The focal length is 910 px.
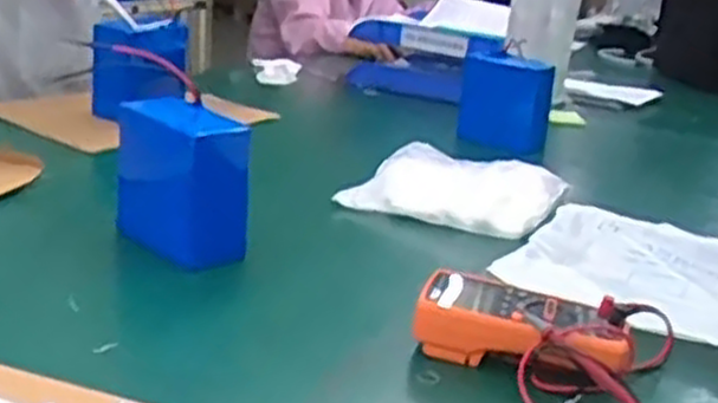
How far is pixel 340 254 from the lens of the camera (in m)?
0.996

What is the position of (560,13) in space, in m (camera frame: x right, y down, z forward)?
(0.348, -0.326, 1.554)

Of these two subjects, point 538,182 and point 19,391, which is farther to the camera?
point 538,182

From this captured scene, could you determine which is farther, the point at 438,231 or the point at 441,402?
the point at 438,231

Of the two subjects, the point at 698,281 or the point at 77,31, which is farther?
the point at 77,31

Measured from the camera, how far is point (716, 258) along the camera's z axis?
988mm

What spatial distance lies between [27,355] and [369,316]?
0.990 feet

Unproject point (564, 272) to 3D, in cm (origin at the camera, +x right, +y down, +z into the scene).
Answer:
(21.5, 7.4, 93.9)

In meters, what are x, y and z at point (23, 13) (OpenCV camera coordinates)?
(-0.478, -0.270, 1.366)

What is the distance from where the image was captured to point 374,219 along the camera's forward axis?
1074 mm

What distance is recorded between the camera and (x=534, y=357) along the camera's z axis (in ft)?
2.423

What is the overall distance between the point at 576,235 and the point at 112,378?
0.519 m

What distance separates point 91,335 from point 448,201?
459 mm

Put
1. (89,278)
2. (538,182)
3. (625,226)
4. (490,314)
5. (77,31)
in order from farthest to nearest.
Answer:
(77,31), (538,182), (625,226), (89,278), (490,314)

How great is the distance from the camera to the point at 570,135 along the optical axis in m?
1.544

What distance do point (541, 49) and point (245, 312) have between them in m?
0.913

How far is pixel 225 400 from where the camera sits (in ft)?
2.232

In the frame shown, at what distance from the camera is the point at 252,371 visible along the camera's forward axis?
28.57 inches

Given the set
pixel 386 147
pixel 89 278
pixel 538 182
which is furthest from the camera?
pixel 386 147

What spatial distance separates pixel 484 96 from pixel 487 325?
702 mm

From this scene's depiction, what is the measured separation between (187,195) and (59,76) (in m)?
0.582

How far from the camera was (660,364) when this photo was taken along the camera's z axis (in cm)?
78.7

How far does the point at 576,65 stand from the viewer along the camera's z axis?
2.294m
